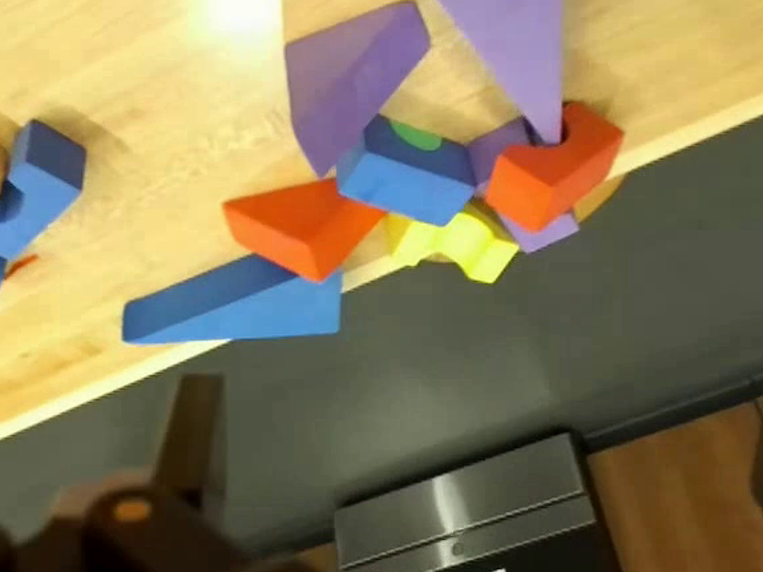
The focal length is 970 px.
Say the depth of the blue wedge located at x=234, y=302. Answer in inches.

It's roughly 25.2 inches from the lens.

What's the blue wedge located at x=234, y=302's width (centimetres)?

The blue wedge located at x=234, y=302: about 5.1 centimetres.

